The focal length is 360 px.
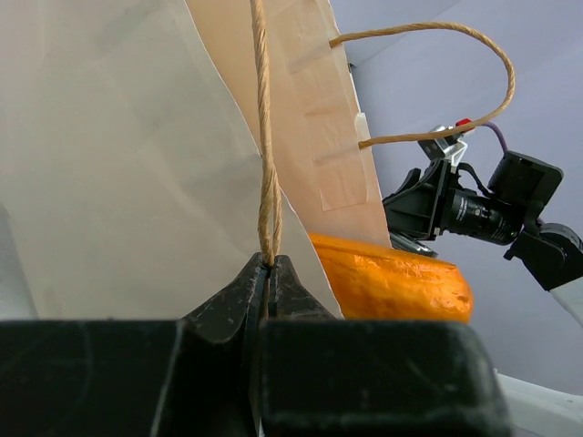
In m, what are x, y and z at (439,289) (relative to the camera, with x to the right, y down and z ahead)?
(0.076, 0.034, 0.176)

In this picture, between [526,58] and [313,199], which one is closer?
[313,199]

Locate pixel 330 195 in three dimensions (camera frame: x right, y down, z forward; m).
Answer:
(0.031, -0.018, 0.240)

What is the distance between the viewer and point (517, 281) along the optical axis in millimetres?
743

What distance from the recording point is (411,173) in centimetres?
51.4

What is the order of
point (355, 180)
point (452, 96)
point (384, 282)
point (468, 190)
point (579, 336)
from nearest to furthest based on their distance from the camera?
point (384, 282)
point (355, 180)
point (468, 190)
point (579, 336)
point (452, 96)

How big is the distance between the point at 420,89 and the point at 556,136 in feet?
1.053

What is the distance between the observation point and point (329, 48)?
0.756 ft

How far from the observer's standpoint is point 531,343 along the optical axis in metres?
0.722

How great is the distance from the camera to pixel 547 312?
0.708m

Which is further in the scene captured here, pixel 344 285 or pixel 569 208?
pixel 569 208

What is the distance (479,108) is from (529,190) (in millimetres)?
465

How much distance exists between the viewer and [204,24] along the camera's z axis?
0.913ft

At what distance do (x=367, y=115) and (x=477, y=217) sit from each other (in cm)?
62.7

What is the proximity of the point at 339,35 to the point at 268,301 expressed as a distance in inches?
7.76

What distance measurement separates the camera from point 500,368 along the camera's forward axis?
2.479ft

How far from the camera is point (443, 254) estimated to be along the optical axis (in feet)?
2.776
